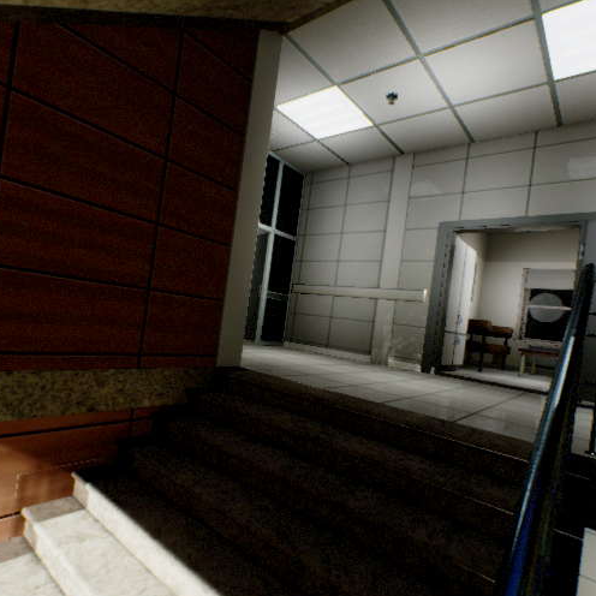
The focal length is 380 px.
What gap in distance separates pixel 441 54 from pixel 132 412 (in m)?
4.35

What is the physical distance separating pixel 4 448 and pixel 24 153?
176cm

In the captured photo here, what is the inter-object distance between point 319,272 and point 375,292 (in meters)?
1.22

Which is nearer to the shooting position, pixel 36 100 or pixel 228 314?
pixel 36 100

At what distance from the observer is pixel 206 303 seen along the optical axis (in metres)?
3.33

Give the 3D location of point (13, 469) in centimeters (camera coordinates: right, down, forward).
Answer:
(-174, 105, 227)

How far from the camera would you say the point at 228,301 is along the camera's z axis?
3495 millimetres

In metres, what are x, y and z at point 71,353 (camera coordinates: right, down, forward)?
(-1.50, 0.37, 2.50)

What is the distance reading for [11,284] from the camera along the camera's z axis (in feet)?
7.32

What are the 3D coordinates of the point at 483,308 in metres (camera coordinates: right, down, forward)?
(4.69, 0.28, 9.82)

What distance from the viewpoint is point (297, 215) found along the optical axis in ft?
24.0

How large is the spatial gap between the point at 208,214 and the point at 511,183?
13.5ft

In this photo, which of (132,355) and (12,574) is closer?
(12,574)

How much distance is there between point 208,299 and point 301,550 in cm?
216

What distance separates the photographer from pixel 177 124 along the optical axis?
3.03 metres

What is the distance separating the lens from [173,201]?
3.04 m

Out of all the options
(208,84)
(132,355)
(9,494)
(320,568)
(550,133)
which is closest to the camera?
(320,568)

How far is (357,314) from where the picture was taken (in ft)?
20.8

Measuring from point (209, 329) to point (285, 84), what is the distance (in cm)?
320

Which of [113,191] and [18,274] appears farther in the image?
[113,191]

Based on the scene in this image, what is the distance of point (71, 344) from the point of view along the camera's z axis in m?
2.50

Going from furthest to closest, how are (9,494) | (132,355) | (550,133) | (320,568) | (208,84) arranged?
(550,133) > (208,84) > (132,355) > (9,494) > (320,568)

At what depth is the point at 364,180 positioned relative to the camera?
6580mm
